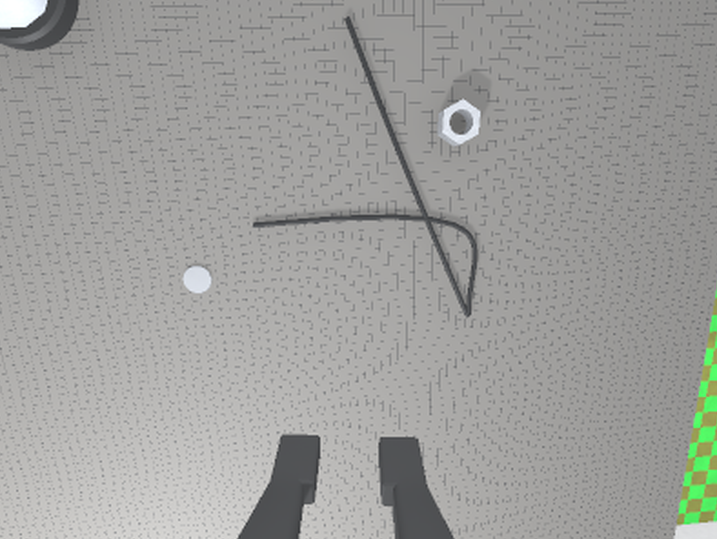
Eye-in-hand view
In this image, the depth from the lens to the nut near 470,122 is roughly 380 millimeters.
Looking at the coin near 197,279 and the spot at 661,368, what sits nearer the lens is the coin near 197,279.
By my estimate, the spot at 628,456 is 475 millimeters from the camera.
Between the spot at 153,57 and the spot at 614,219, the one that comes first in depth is the spot at 153,57.
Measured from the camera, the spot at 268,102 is 371 millimeters away.
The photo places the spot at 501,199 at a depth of 405 millimeters.
